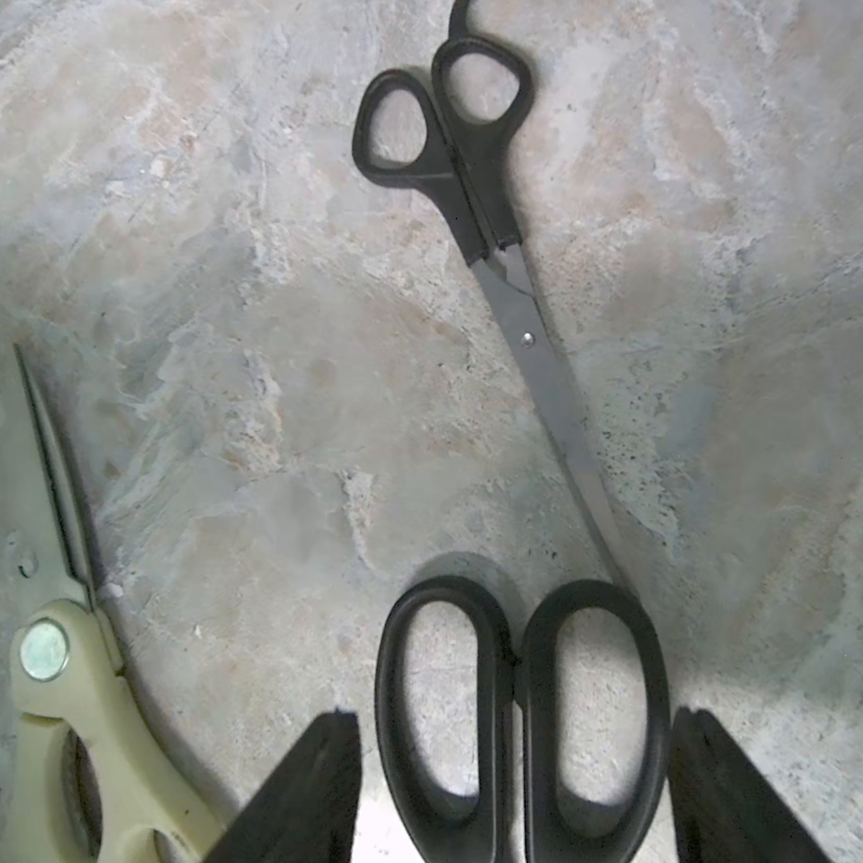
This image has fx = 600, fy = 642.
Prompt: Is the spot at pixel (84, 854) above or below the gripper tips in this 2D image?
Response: The spot at pixel (84, 854) appears below the gripper tips in the 2D image.

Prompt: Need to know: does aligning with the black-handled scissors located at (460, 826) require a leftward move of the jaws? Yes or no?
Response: Yes.

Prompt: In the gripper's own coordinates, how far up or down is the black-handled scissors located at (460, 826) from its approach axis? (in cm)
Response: The gripper's vertical error to the black-handled scissors located at (460, 826), expressed in its own frame, is 6.4 cm down.

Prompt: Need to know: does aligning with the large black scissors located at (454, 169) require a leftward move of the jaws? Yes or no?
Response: Yes.

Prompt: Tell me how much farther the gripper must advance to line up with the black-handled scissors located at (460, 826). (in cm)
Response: The black-handled scissors located at (460, 826) is 2.5 cm ahead.

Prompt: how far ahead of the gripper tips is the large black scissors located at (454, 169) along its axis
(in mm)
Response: It's 111 mm.

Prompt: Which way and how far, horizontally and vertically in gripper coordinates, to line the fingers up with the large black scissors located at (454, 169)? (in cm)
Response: The in-plane displacement from the gripper axis to the large black scissors located at (454, 169) amounts to 1.4 cm left and 6.7 cm up.

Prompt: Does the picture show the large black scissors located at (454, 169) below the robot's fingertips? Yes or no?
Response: No.

